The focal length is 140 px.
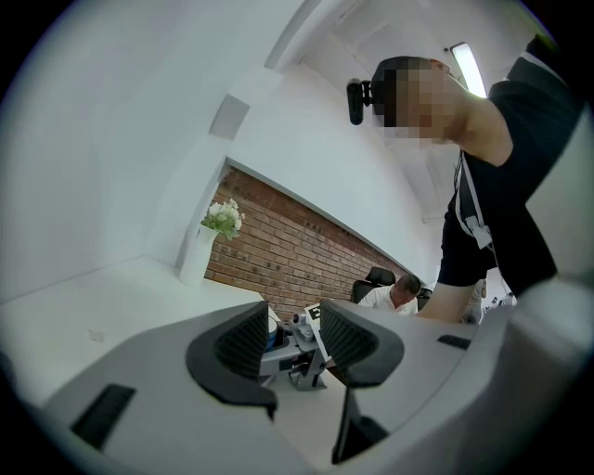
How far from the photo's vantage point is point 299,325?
212 mm

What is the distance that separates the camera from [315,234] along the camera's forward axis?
1.121m

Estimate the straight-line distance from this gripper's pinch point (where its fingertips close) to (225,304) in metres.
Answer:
0.447

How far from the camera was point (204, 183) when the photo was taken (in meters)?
0.568

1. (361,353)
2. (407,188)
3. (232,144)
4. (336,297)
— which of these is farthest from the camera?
(407,188)

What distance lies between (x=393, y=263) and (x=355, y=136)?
1877 millimetres

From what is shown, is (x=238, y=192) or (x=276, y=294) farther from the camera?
(x=276, y=294)

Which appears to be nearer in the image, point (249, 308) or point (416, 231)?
point (249, 308)

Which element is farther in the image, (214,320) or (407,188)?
(407,188)

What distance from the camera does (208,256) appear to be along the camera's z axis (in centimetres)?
46.6

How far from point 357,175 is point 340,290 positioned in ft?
3.724

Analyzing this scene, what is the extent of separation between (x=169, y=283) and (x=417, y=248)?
11.529 ft

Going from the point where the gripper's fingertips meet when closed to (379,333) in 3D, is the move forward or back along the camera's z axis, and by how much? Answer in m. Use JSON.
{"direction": "back", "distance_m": 0.050}

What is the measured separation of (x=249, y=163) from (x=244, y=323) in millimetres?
835

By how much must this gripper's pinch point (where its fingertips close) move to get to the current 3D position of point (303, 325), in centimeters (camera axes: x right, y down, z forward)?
(0.2, 9.3, 10.0)

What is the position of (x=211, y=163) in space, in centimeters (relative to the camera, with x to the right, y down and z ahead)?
(-42.0, -36.2, 57.7)

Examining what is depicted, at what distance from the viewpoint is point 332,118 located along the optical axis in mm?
1081

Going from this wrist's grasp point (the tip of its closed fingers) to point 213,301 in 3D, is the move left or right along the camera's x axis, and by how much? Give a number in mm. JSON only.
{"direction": "left", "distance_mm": 293}

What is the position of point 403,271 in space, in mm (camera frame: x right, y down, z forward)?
(1995, 640, 2224)

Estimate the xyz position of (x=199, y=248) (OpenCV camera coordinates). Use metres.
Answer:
(-0.351, 0.039, 0.442)

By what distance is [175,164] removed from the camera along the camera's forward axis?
1.499ft

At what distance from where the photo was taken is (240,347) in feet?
0.242

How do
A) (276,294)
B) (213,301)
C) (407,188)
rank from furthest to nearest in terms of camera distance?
(407,188) → (276,294) → (213,301)

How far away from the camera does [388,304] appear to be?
2.826ft

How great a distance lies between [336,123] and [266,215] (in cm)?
112.9

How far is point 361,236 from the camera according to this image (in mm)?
1259

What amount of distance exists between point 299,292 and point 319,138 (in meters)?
1.246
